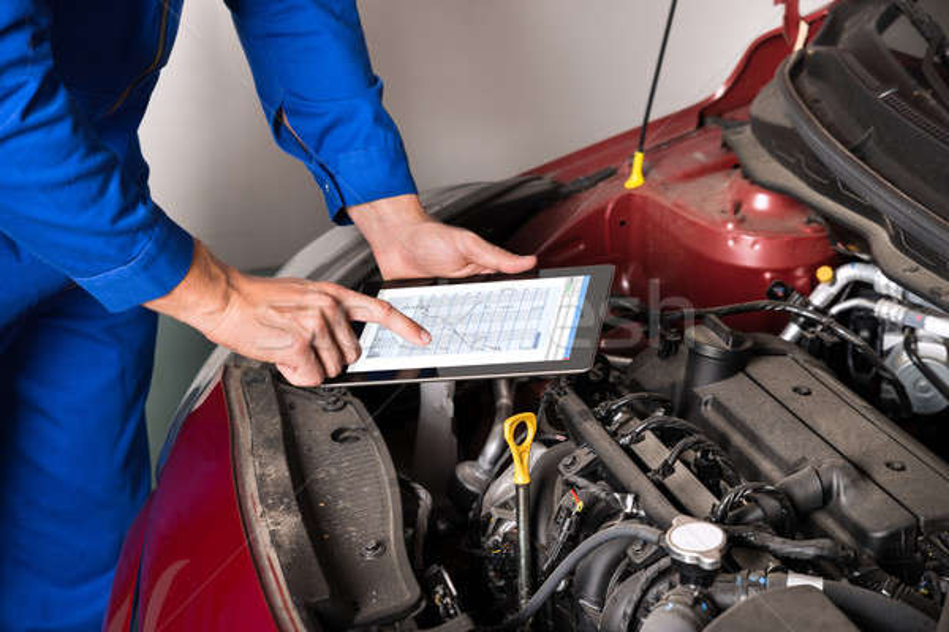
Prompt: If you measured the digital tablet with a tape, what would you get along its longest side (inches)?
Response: Around 9.8in

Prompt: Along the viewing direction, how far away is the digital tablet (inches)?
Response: Around 44.0in

